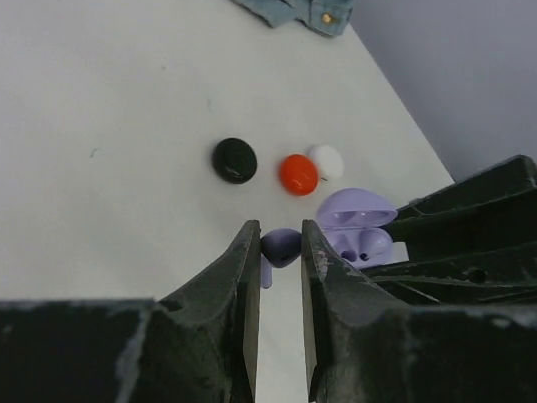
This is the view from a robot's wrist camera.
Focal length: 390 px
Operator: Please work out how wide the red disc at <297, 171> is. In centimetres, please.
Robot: around 4.7 centimetres
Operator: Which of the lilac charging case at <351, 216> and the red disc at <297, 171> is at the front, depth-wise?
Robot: the lilac charging case
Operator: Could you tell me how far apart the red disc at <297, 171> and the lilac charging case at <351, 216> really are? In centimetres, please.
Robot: around 23.5 centimetres
